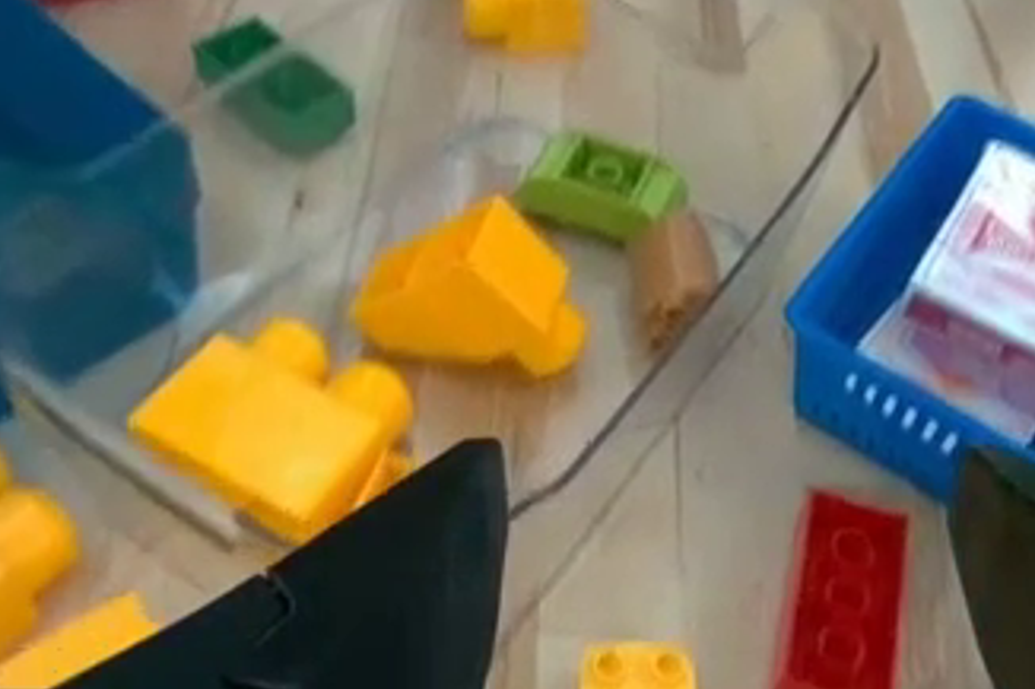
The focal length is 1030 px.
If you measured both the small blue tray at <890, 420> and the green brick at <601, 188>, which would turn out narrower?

The green brick.

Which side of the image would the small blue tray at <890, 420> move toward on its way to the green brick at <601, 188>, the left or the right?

Left.

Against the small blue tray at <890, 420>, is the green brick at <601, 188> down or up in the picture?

Up.

